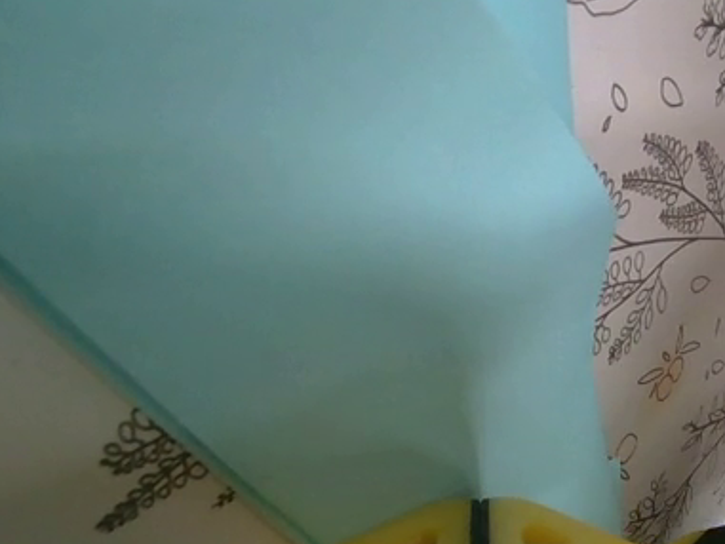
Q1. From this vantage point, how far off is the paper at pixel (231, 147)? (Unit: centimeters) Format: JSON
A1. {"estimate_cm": 5.9}

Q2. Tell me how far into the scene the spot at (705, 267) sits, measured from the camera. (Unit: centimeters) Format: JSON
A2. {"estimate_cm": 12.1}

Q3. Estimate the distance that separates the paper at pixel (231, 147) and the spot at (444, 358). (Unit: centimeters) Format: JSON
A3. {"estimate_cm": 3.4}

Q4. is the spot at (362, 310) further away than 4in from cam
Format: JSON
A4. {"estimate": false}

